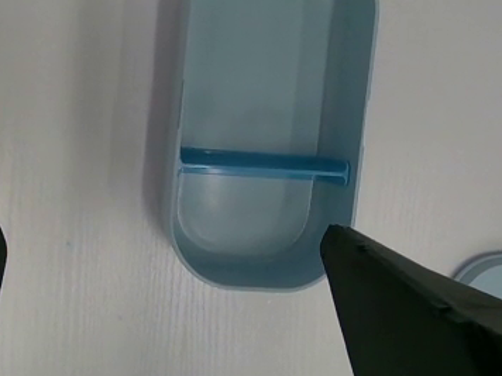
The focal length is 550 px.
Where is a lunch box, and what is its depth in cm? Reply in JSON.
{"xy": [264, 23], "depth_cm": 31.9}
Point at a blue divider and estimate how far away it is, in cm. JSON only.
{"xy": [264, 162], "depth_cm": 31.8}
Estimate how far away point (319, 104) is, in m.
0.327
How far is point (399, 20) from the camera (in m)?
0.333
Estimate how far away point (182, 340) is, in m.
0.329
